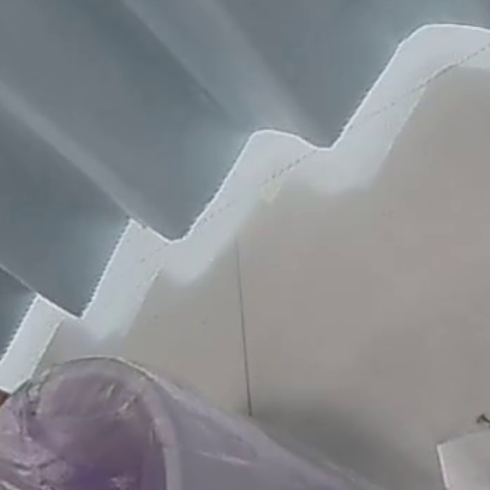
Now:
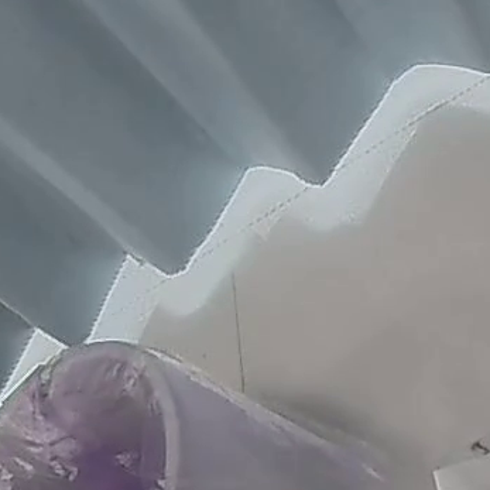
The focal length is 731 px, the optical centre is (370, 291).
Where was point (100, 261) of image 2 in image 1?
[102, 226]
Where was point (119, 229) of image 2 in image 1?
[120, 192]
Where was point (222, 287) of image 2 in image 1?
[225, 253]
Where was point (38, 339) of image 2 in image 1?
[39, 305]
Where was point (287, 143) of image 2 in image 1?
[293, 104]
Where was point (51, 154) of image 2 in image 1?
[50, 115]
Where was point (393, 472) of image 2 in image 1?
[396, 442]
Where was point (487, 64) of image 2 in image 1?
out of view
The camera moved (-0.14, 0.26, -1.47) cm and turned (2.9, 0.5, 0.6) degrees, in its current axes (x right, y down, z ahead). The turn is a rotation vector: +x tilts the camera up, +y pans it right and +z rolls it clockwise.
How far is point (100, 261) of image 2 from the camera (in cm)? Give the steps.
Same point in image 1: (102, 226)
Lens distortion: too large to triangulate
Depth by eye: about 88.8 cm
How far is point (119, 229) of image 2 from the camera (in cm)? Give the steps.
Same point in image 1: (120, 192)
Lens distortion: too large to triangulate
Depth by eye: about 77.6 cm
